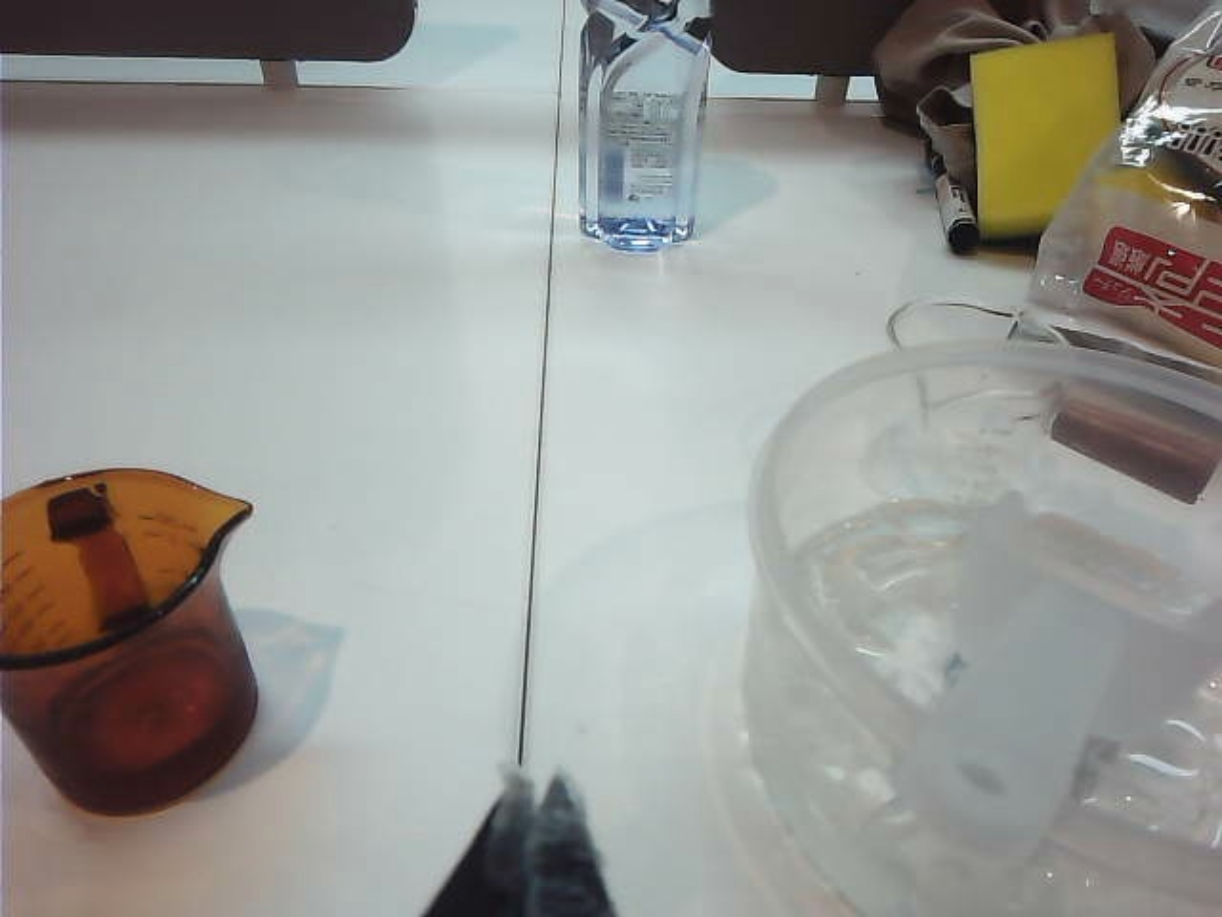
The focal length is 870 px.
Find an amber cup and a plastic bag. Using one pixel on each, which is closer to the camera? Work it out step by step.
Amber cup: at (117, 640), depth ≈ 16.9 cm
Plastic bag: at (1165, 209), depth ≈ 33.3 cm
Compare the depths: 16.9 < 33.3
Answer: amber cup
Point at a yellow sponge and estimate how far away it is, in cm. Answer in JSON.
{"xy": [1043, 125], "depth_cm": 44.7}
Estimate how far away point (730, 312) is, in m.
0.40
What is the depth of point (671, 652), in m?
0.25
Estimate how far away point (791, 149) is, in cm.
57.3
